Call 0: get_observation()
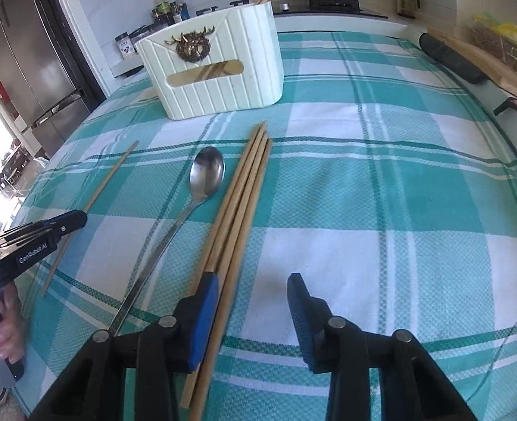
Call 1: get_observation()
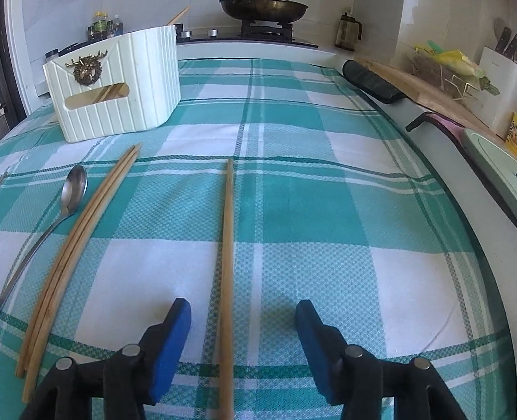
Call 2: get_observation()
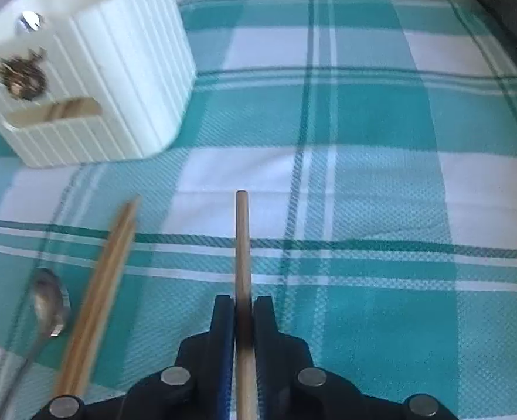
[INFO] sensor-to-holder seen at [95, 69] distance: 188 millimetres
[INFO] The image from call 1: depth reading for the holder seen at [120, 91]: 213 millimetres
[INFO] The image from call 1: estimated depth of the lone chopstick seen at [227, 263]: 137 millimetres
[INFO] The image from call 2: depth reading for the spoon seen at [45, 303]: 182 millimetres
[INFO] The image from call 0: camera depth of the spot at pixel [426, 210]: 138 millimetres
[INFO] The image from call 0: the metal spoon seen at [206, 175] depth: 177 millimetres
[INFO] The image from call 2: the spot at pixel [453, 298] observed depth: 171 millimetres
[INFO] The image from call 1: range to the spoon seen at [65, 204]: 153 millimetres
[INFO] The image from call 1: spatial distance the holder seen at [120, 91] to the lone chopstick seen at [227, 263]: 227 millimetres
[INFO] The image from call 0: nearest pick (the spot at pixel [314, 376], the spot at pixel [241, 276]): the spot at pixel [314, 376]
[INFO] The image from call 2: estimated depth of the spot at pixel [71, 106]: 212 millimetres
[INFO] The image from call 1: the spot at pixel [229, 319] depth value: 113 millimetres
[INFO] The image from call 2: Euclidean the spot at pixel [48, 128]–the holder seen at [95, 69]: 77 millimetres
